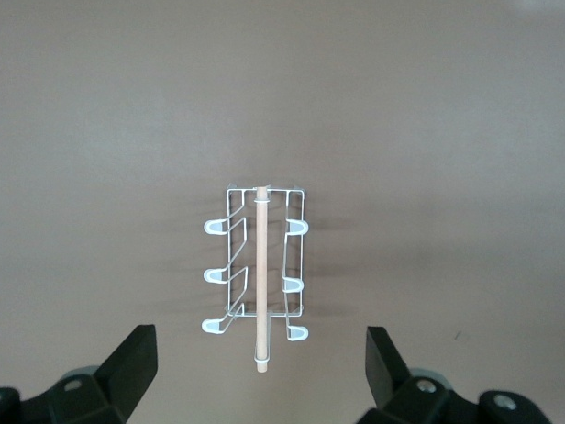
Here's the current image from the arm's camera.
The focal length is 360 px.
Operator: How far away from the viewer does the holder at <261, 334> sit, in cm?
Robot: 46.9 centimeters
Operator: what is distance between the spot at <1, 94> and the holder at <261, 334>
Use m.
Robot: 0.586 meters
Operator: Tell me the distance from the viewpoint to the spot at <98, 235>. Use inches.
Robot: 24.7 inches
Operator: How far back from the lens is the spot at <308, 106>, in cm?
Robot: 60.5 centimeters
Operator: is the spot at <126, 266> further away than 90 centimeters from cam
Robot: nope
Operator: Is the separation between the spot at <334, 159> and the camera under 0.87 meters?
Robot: yep
